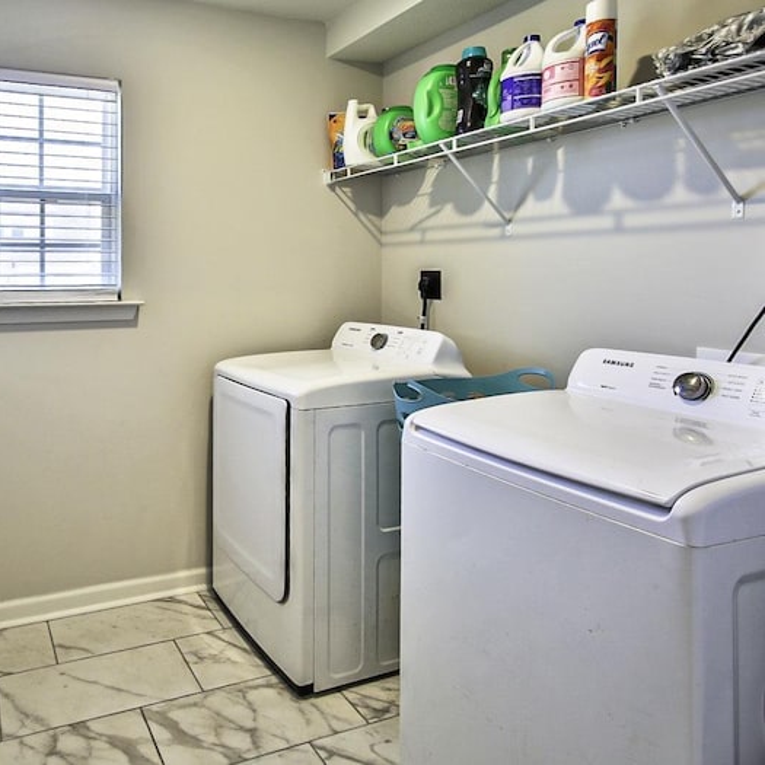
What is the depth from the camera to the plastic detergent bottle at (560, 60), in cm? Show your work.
Edge pixels: (584, 19), (543, 110)
True span across the line of sight ≈ 23.7 cm
Span in the image = √((584 − 543)² + (110 − 19)²) = 100 px
Focal length ≈ 740 px
Distance from the camera = focal length × true span / span in the image = 740 × 23.7 / 100 = 175.4 cm
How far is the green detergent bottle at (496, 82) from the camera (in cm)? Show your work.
Edge pixels: (506, 48), (488, 126)
True span across the line of sight ≈ 22.1 cm
Span in the image = √((506 − 488)² + (126 − 48)²) = 80 px
Distance from the camera = focal length × true span / span in the image = 740 × 22.1 / 80 = 204.4 cm
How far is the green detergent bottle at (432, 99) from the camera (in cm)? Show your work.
Edge pixels: (435, 66), (437, 141)
True span across the line of sight ≈ 22.8 cm
Span in the image = √((437 − 435)² + (141 − 66)²) = 75 px
Distance from the camera = focal length × true span / span in the image = 740 × 22.8 / 75 = 225.0 cm
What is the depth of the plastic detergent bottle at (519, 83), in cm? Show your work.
Edge pixels: (525, 37), (521, 117)
True span across the line of sight ≈ 20.5 cm
Span in the image = √((525 − 521)² + (117 − 37)²) = 80 px
Distance from the camera = focal length × true span / span in the image = 740 × 20.5 / 80 = 189.6 cm
